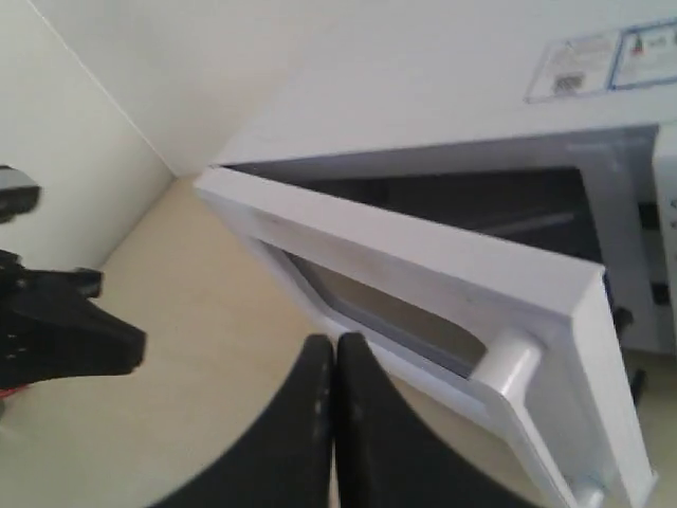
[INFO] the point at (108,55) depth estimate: 0.922 m.
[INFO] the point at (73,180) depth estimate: 0.989 m.
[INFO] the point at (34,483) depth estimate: 0.677 m.
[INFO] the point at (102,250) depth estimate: 1.046 m.
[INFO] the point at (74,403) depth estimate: 0.756 m.
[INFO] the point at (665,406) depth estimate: 0.394 m.
